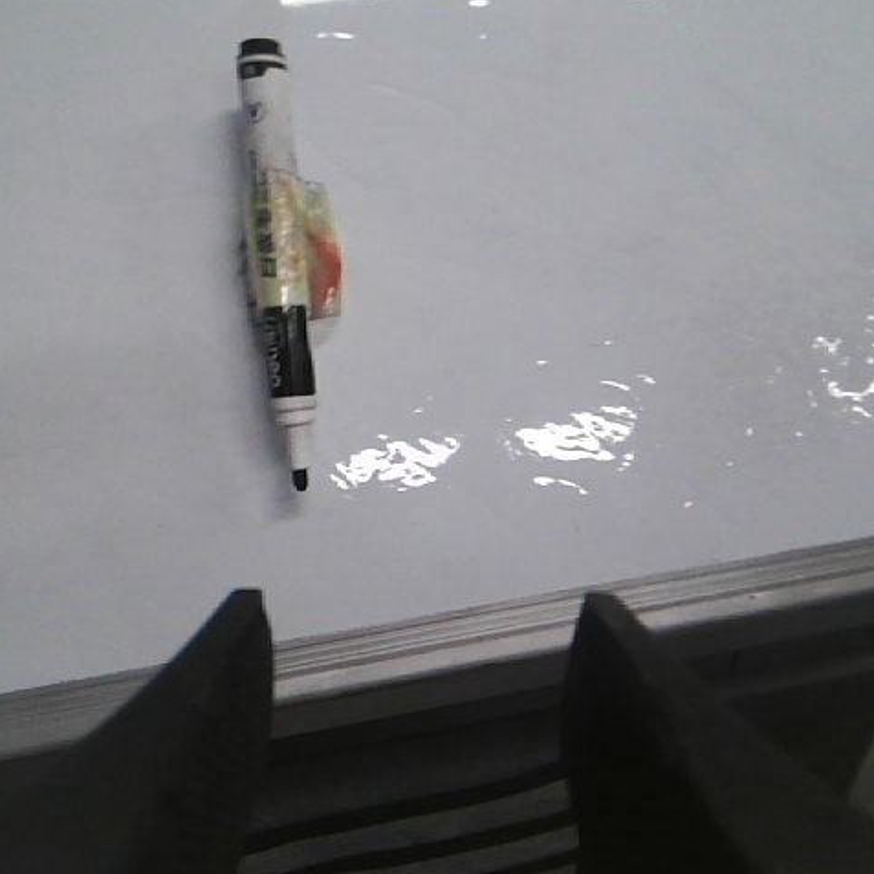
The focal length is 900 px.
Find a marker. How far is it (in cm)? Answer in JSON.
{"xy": [277, 242], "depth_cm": 26.8}
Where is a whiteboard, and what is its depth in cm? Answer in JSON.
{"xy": [675, 319], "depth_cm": 31.3}
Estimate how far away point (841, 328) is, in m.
0.321
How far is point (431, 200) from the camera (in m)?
0.301
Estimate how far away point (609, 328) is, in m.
0.309
